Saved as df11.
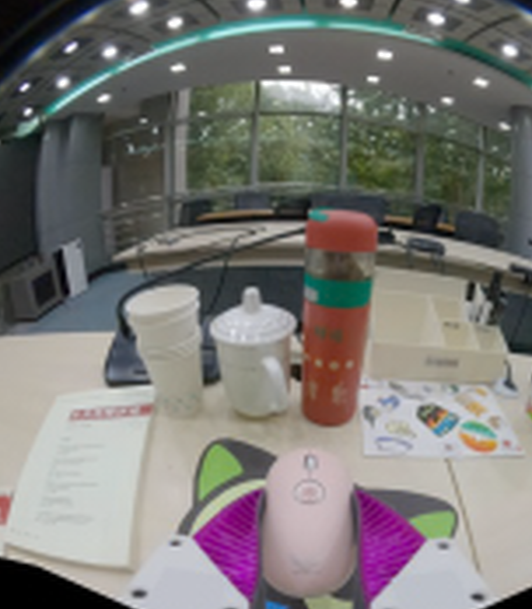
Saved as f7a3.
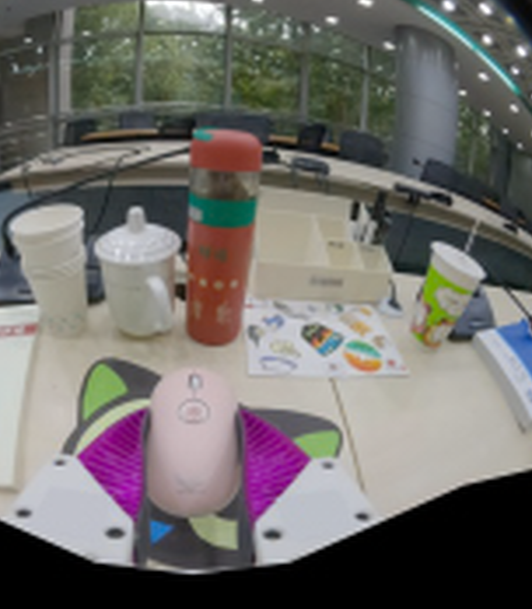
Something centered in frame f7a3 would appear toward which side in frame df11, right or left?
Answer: right
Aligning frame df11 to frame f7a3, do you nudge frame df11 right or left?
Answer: left
